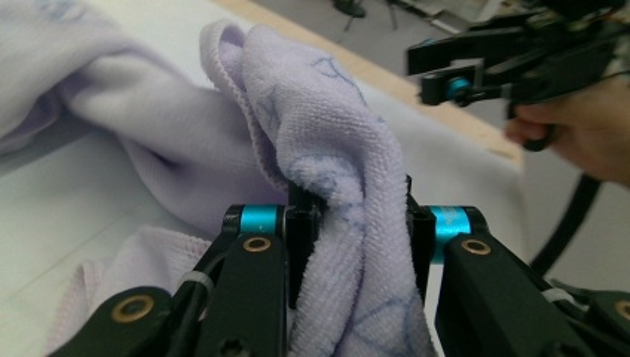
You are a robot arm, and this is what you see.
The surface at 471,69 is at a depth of 22.8 cm.
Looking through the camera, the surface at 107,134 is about 21.4 cm away.
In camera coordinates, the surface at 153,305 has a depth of 5.5 cm.
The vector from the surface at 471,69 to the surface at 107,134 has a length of 25.5 cm.
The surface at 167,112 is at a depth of 16.4 cm.
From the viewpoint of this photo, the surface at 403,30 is 255.2 cm away.
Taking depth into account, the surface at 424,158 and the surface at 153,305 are 28.2 cm apart.
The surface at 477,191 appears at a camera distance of 29.2 cm.
